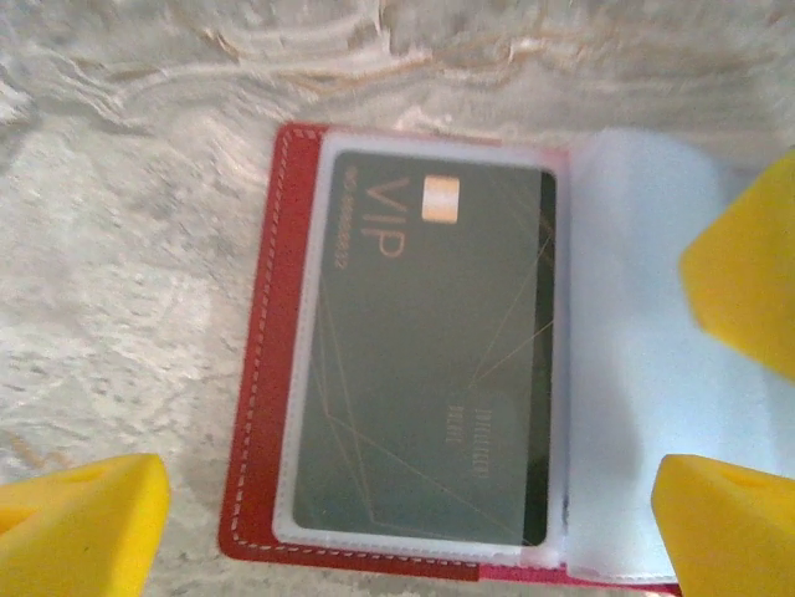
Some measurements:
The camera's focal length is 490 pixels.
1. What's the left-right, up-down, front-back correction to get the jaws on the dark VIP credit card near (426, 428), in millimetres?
Right by 4 millimetres, up by 1 millimetre, forward by 15 millimetres.
